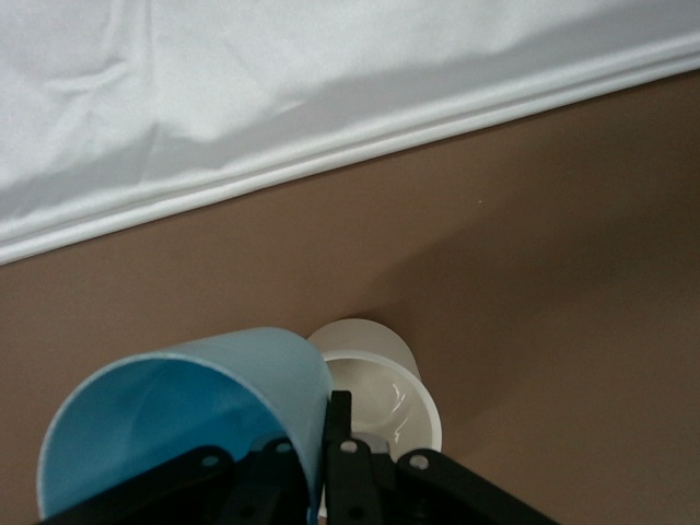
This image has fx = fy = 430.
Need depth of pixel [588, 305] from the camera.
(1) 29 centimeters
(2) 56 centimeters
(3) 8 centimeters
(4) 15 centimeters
1
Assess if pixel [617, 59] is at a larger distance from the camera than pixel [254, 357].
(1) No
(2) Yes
2
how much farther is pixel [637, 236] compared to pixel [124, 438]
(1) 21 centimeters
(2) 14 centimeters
2
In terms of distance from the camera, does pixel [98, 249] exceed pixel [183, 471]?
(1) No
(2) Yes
2
